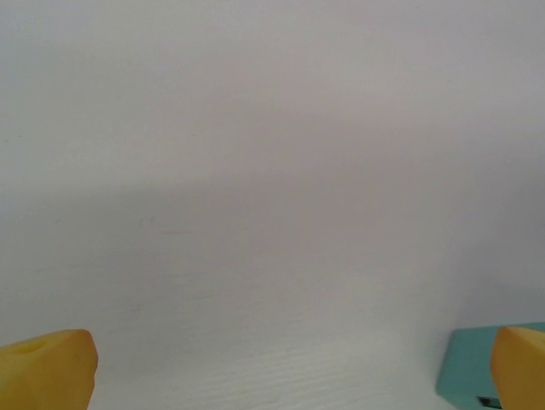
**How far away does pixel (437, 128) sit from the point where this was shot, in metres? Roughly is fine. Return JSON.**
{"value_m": 0.31}

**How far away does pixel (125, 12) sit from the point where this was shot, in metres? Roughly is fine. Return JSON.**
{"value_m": 0.26}

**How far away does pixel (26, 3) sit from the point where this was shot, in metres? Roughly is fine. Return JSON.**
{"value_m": 0.25}

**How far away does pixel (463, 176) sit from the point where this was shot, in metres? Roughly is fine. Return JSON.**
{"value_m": 0.30}

